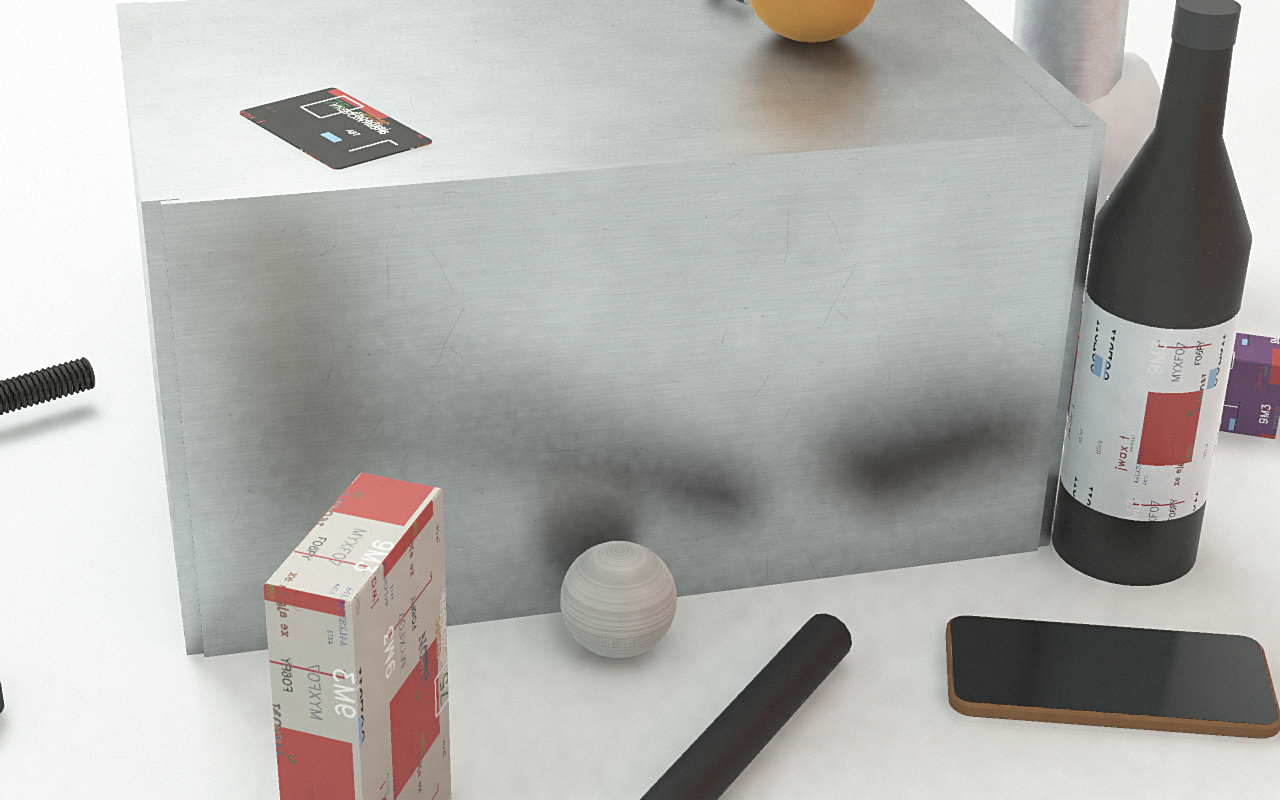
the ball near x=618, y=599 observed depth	102 centimetres.
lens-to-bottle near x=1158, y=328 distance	105 centimetres.
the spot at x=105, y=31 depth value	181 centimetres.
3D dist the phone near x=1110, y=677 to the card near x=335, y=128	45 centimetres.
